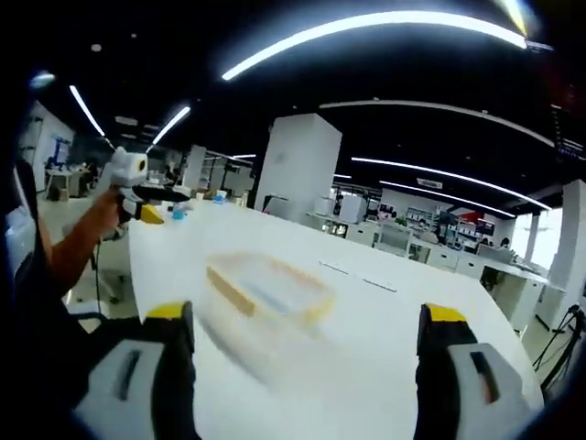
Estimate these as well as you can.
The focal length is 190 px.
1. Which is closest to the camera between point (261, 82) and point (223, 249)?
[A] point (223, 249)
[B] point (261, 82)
[A] point (223, 249)
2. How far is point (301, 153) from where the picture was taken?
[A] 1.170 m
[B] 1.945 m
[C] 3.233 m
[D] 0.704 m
[C] 3.233 m
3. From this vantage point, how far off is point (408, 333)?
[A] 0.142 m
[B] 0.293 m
[B] 0.293 m
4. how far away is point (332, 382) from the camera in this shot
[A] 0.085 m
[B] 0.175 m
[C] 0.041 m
[B] 0.175 m
